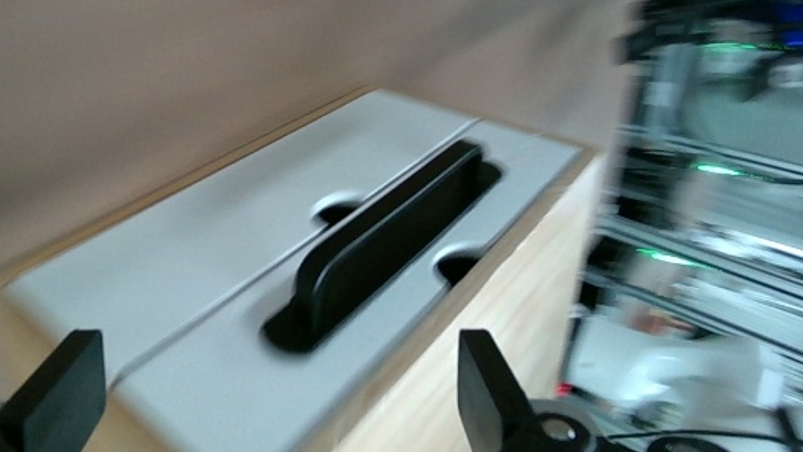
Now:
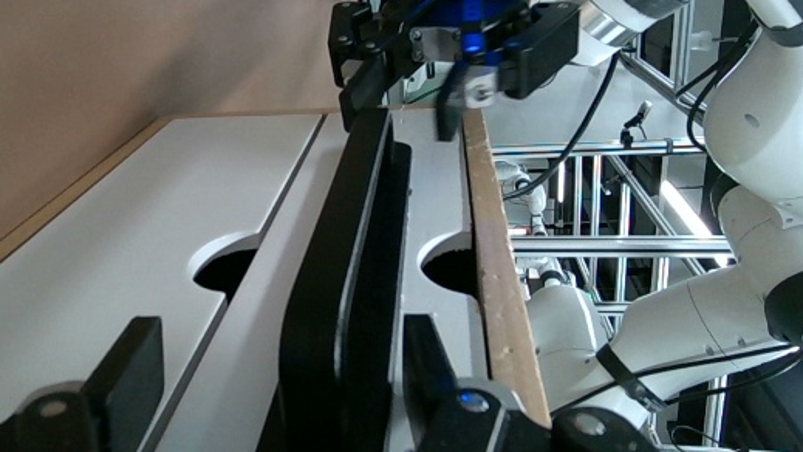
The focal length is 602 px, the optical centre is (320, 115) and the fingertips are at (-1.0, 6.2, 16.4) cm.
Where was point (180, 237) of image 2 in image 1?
[326, 181]
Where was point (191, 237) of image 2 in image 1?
[332, 183]
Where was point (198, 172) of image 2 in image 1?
[367, 136]
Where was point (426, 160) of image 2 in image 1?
[512, 186]
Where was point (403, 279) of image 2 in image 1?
[415, 261]
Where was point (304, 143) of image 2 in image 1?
[442, 140]
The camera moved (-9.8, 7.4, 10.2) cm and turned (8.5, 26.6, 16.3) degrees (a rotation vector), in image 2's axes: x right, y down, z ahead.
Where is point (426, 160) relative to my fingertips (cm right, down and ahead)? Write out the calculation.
Same point in image 1: (512, 186)
Lens distortion: small
Corrected for the turn = (512, 186) rotated by (-8.5, -26.6, -16.3) degrees = (255, 257)
Parallax in x = 255 − 426 = -171 px
Pixels from centre = 255 − 320 = -65 px
Depth = (focal length × move right − pixels from centre × move ahead) ÷ parallax = (602 × (-9.8) − (-65) × 10.2) ÷ (-171) = (-5899.6 − (-663)) ÷ (-171) = -5236.6 ÷ (-171) = 30.6 cm
Right of the camera = (x − centre x) × depth ÷ focal length = (426 − 320) × 30.6 ÷ 602 = 5.4 cm
Down from the camera = (y − centre y) × depth ÷ focal length = (160 − 115) × 30.6 ÷ 602 = 2.3 cm
From the fingertips = (right, down, depth) − fingertips = (5.4, 2.3, 30.6) − (-1.0, 6.2, 16.4) = (6.4, -3.9, 14.2) cm
Between the fingers? no
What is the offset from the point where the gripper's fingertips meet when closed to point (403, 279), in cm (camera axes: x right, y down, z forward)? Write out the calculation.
Same point in image 1: (415, 261)
Lens distortion: small
Corrected for the turn = (415, 261) rotated by (-8.5, -26.6, -16.3) degrees = (185, 370)
Parallax in x = 185 − 403 = -218 px
Pixels from centre = 185 − 320 = -135 px
Depth = (focal length × move right − pixels from centre × move ahead) ÷ parallax = (602 × (-9.8) − (-135) × 10.2) ÷ (-218) = (-5899.6 − (-1377)) ÷ (-218) = -4522.6 ÷ (-218) = 20.7 cm
Right of the camera = (x − centre x) × depth ÷ focal length = (403 − 320) × 20.7 ÷ 602 = 2.9 cm
Down from the camera = (y − centre y) × depth ÷ focal length = (279 − 115) × 20.7 ÷ 602 = 5.6 cm
From the fingertips = (right, down, depth) − fingertips = (2.9, 5.6, 20.7) − (-1.0, 6.2, 16.4) = (3.9, -0.6, 4.3) cm
Between the fingers? no
